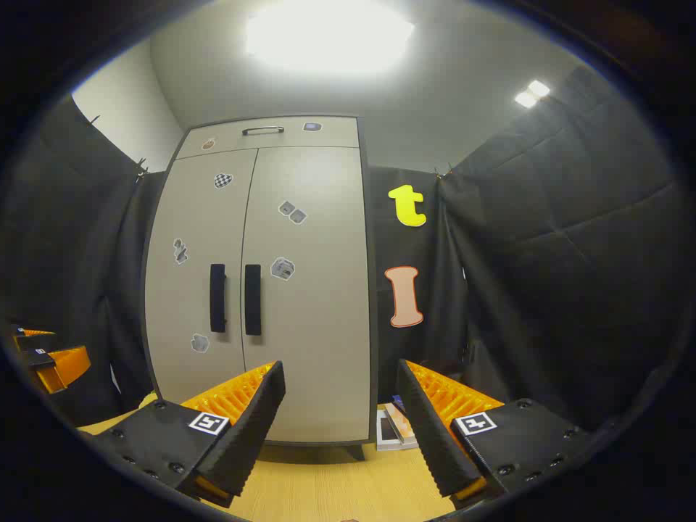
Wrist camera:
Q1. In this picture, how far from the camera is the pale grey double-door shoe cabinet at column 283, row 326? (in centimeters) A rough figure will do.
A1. 41 centimeters.

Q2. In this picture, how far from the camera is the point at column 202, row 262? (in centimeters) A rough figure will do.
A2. 42 centimeters.

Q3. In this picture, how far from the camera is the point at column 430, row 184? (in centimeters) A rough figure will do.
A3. 127 centimeters.

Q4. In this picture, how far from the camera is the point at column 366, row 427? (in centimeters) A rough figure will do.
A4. 38 centimeters.

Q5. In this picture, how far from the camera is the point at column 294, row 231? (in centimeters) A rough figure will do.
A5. 46 centimeters.

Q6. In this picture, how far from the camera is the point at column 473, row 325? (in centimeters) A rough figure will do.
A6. 99 centimeters.

